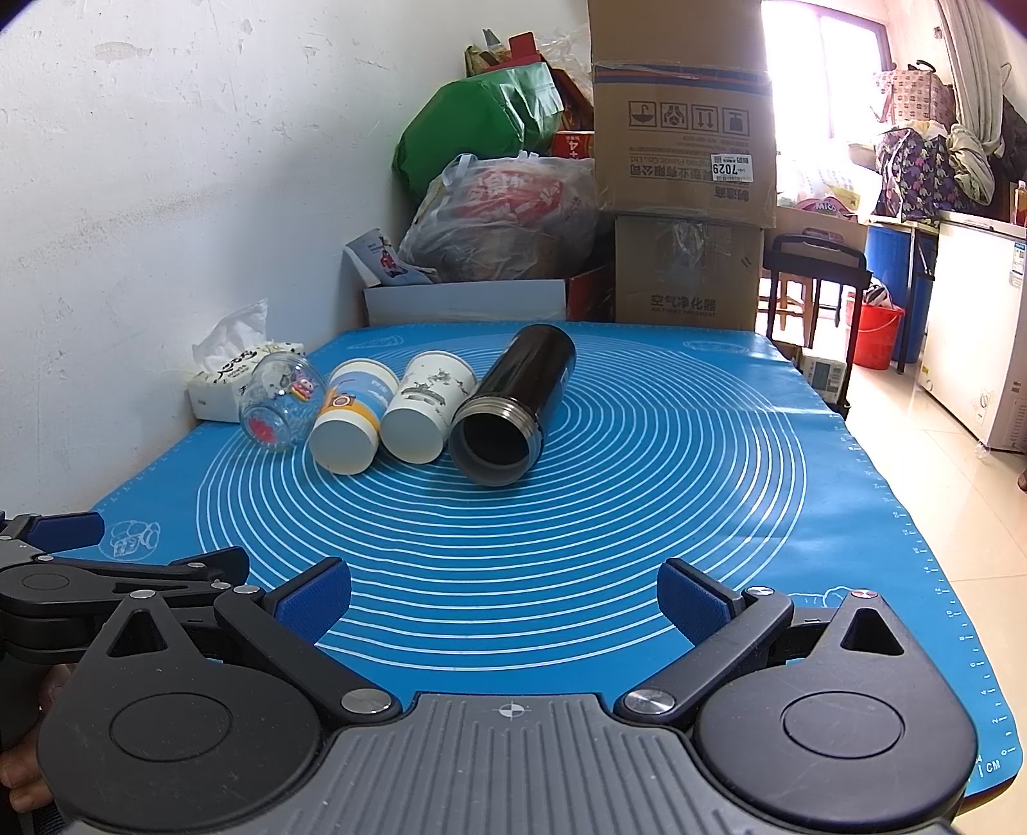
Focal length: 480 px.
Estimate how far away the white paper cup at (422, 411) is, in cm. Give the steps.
Real size ≈ 9.6 cm
Opposite edges: (398, 458), (453, 354)
Apparent size = √((453 − 398)² + (458 − 354)²) = 118 px
Depth = focal length × real size ÷ apparent size = 480 × 9.6 ÷ 118 = 39.1 cm
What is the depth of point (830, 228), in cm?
60.6
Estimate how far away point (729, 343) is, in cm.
59.5
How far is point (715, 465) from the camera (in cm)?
33.1
